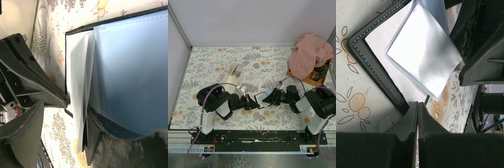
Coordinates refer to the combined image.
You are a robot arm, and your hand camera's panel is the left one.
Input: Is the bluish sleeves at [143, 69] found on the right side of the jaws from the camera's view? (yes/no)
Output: Yes
